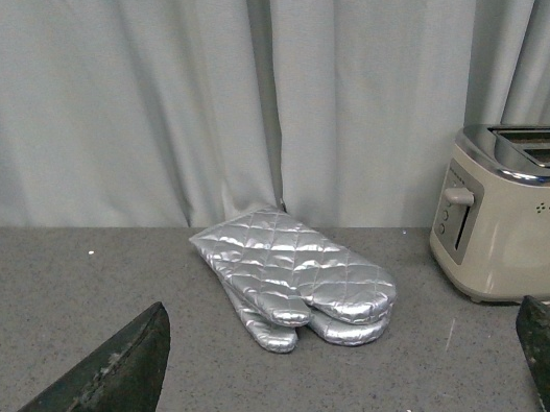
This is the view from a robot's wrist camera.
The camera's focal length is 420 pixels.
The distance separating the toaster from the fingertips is 42.1 cm.
